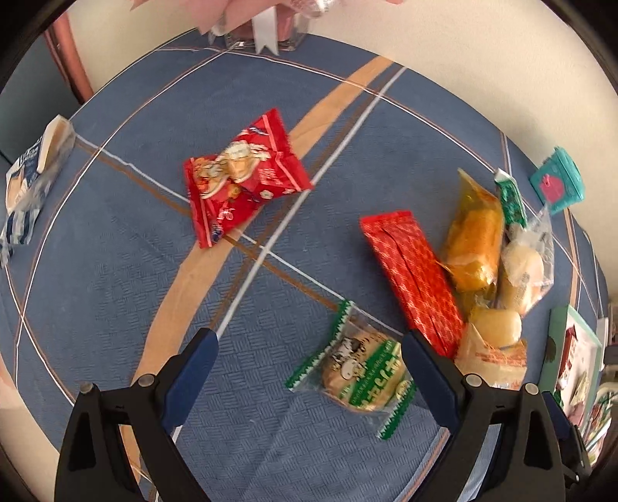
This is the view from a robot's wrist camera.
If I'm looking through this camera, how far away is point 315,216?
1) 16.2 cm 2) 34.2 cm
1) 16.2 cm
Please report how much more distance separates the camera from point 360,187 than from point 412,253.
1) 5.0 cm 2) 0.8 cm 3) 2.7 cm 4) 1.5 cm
3) 2.7 cm
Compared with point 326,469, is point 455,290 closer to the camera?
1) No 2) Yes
1) No
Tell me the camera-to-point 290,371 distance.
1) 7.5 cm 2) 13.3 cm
2) 13.3 cm
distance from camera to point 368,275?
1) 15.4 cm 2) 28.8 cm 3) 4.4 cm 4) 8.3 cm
1) 15.4 cm
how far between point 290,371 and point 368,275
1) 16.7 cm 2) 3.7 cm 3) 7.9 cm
3) 7.9 cm
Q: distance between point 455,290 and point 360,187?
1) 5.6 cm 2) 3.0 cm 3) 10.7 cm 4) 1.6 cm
3) 10.7 cm
